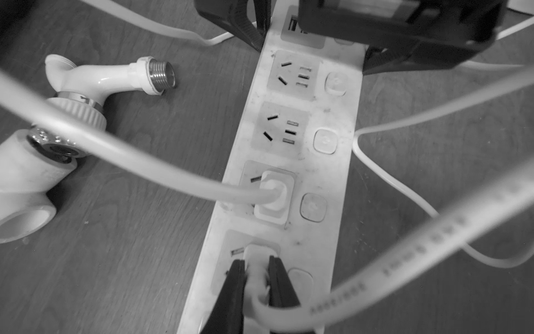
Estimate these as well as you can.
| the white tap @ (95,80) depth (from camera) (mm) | 145 |
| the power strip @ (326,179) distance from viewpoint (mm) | 116 |
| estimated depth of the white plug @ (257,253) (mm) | 102 |
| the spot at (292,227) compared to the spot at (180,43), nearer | spot at (292,227) |
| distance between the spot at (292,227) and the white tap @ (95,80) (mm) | 179 |
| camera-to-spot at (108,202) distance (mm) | 145 |
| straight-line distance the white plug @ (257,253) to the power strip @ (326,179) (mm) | 58 |
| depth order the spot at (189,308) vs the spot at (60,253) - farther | spot at (60,253) |
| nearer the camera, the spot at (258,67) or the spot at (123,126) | spot at (258,67) |
